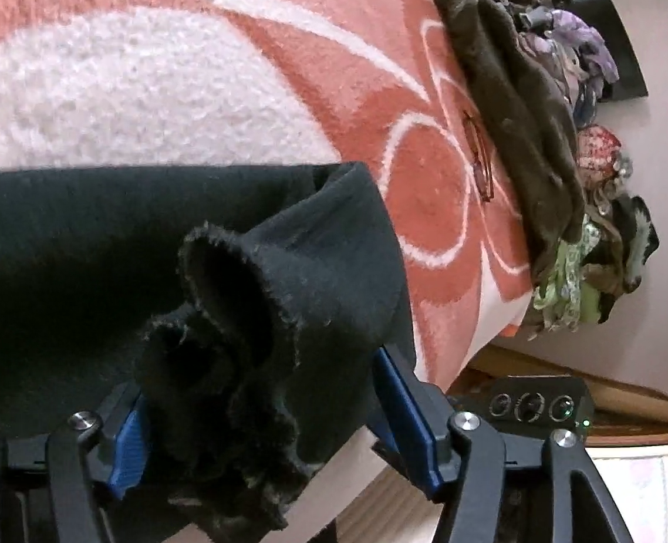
> How far does the camera sit from the black pants near 7,259 in cm? Spell it out.
Seven centimetres.
> Which is further into the scene, the brown garment near 512,94 or the point at 85,108?
The brown garment near 512,94.
> Say which is nearer to the lens: the point at 360,4 or the point at 518,368.
The point at 360,4.
> depth from camera for the point at 538,434
Answer in cm. Spell it out.
Twenty centimetres.
> depth of the point at 227,193
Answer in cm. Spell it out.
Thirteen centimetres.
> For this photo, is the point at 71,154 or the point at 287,183 closer to the camera?
The point at 71,154.
